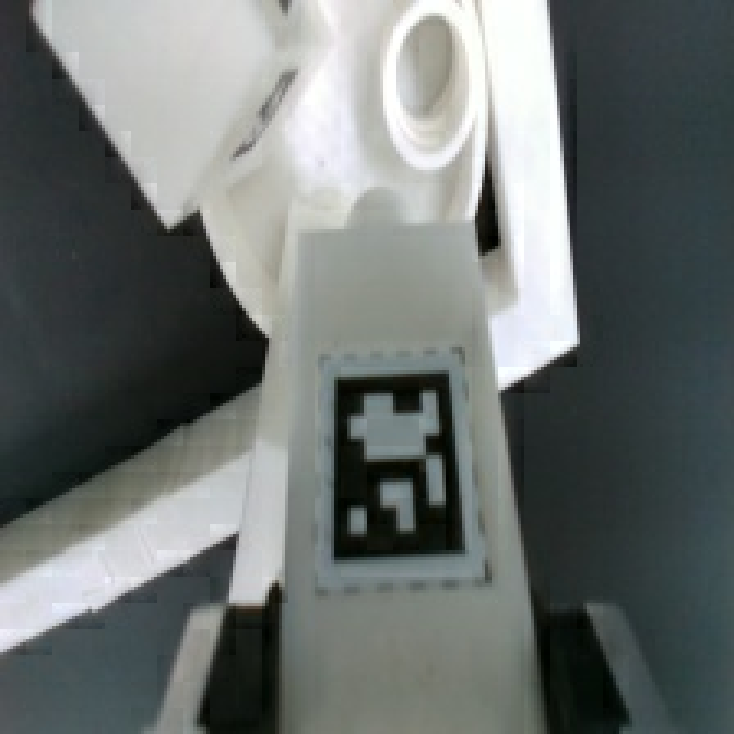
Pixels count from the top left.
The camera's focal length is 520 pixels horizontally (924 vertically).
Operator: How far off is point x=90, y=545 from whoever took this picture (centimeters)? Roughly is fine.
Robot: Approx. 22 cm.
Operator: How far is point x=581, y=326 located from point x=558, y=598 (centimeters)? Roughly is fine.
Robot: Approx. 10 cm.
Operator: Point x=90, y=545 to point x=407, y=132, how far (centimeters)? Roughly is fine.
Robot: Approx. 17 cm.
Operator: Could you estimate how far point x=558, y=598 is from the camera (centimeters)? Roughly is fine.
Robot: Approx. 28 cm.
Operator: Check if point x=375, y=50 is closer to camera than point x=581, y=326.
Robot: Yes.
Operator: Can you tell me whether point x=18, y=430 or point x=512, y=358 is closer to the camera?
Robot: Point x=512, y=358.
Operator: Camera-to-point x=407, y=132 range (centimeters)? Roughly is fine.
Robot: Approx. 18 cm.
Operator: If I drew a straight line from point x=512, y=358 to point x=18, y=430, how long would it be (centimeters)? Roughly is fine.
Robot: Approx. 22 cm.
